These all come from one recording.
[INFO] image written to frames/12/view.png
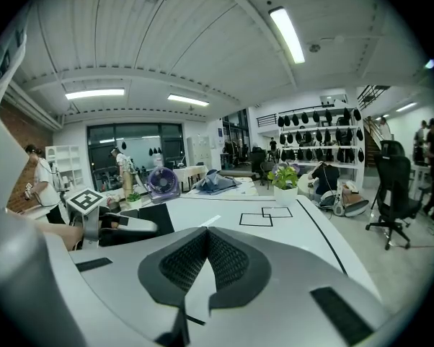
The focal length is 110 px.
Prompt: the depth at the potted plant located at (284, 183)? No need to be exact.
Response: 0.36 m

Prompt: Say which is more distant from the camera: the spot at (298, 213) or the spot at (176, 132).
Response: the spot at (176, 132)

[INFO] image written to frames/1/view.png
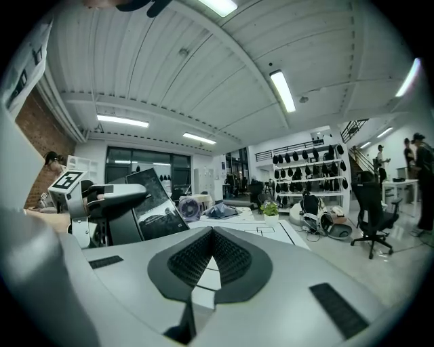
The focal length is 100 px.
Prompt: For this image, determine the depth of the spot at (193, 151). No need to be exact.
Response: 4.84 m

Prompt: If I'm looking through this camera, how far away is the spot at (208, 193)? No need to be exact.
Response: 4.67 m

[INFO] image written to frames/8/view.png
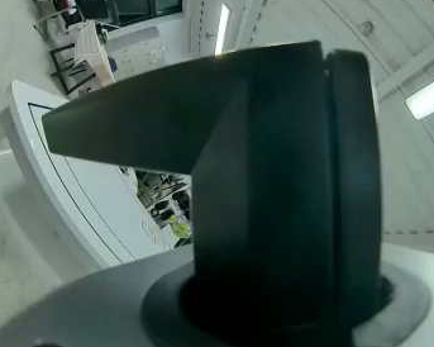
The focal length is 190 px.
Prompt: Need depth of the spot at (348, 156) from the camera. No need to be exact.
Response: 0.06 m

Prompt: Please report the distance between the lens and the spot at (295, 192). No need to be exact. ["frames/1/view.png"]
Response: 2.49 m

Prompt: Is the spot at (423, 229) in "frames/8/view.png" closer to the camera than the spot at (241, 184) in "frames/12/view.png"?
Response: no

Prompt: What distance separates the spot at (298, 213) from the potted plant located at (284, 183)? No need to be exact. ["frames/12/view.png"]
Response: 0.11 m

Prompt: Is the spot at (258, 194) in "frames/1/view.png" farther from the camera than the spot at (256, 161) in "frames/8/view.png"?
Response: yes

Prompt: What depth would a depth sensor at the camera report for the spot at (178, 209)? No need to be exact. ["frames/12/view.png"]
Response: 0.46 m

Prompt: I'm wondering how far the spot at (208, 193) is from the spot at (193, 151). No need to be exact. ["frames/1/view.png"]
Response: 2.10 m

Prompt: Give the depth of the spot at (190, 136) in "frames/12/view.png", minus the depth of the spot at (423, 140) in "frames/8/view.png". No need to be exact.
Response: 3.33 m

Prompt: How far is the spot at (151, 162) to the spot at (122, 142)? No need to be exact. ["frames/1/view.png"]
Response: 1.39 m

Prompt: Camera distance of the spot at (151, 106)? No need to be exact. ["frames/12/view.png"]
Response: 2.98 m

